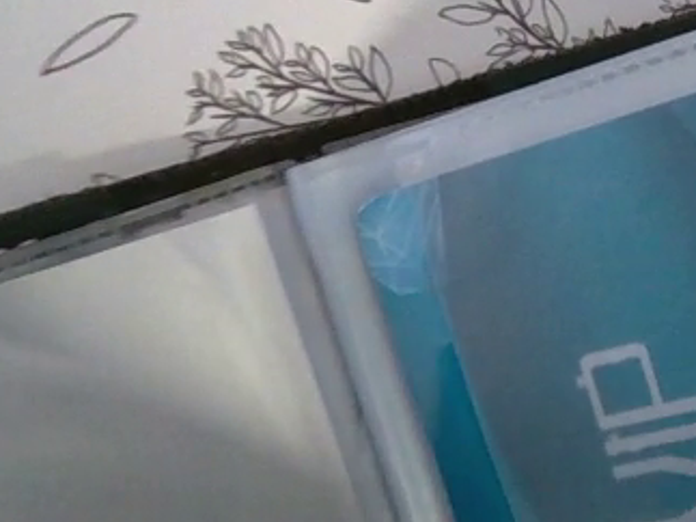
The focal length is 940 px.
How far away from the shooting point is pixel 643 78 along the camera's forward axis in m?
0.102

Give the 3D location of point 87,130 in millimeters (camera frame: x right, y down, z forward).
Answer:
(-27, -13, 99)

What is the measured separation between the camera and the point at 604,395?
0.334 feet

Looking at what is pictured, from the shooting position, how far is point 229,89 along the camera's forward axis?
0.102 meters

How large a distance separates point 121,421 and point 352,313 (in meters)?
0.027

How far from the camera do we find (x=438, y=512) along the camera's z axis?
104mm

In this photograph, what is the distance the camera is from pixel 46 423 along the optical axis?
0.320 ft

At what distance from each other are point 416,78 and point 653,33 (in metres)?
0.031

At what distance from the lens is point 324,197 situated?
4.00 inches

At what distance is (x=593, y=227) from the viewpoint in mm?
102

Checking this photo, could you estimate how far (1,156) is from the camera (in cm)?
9.8

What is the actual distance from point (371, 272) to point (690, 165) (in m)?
0.037

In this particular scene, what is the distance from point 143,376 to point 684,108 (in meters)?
0.065

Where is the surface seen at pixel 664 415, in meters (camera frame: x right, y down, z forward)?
(0.035, 0.017, 0.101)

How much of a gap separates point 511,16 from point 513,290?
0.108 feet

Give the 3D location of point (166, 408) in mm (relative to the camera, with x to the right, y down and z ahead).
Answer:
(-19, 16, 100)

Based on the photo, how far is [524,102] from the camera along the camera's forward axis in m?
0.102
